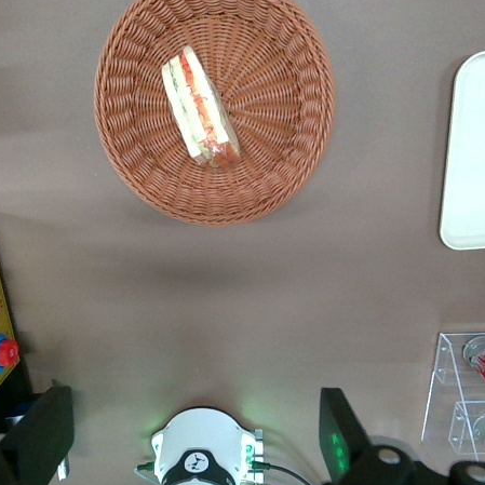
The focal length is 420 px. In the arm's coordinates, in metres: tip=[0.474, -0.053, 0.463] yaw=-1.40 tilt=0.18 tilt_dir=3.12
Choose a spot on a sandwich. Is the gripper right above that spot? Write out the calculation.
Sandwich: at (198, 106)
Spot straight below the gripper: (231, 189)
Offset right in the image ≈ -0.034 m
Offset up in the image ≈ 0.108 m
Image right, in the arm's axes = (cos(yaw), sin(yaw)) = (cos(-1.40), sin(-1.40)) = (0.170, -0.985)
Image up, in the arm's axes = (-sin(yaw), cos(yaw)) = (0.985, 0.170)
Move = offset right * image right + offset up * image up = -0.034 * (0.170, -0.985) + 0.108 * (0.985, 0.170) = (0.101, 0.052) m
New position = tip + move = (0.474, -0.053) + (0.101, 0.052) = (0.575, -0.001) m
Length of the move = sqrt(0.101^2 + 0.052^2) = 0.114 m
Lined up (within 0.02 m)? 0.114 >= 0.02, so no
